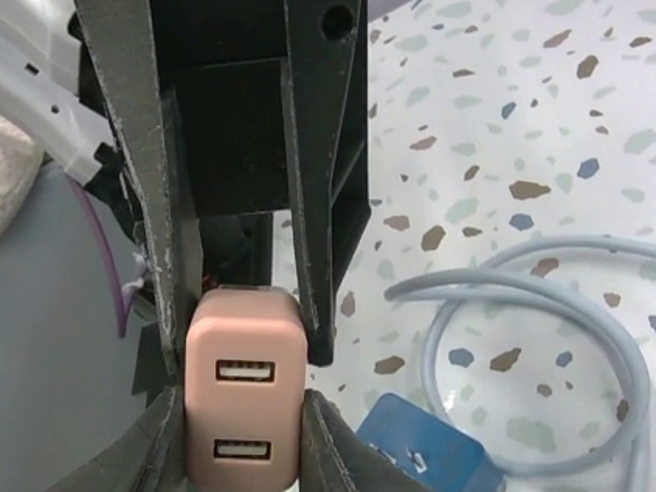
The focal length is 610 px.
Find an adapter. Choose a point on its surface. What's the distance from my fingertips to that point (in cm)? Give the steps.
Where the fingertips would meet: at (243, 404), depth ~ 14.9 cm
Adapter: at (245, 343), depth ~ 12.7 cm
Ahead = object depth - fingertip depth = 12.7 - 14.9 = -2.2 cm
Right of the fingertips ~ 0.1 cm
Down from the fingertips ~ -1.5 cm
Total distance = sqrt(ahead**2 + right**2 + down**2) = sqrt((-2.2)**2 + 0.1**2 + (-1.5)**2) = 2.7 cm
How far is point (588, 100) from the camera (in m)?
0.405
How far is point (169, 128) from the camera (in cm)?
14.9
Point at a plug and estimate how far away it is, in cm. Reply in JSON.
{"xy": [448, 461], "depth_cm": 27.8}
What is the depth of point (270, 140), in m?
0.176
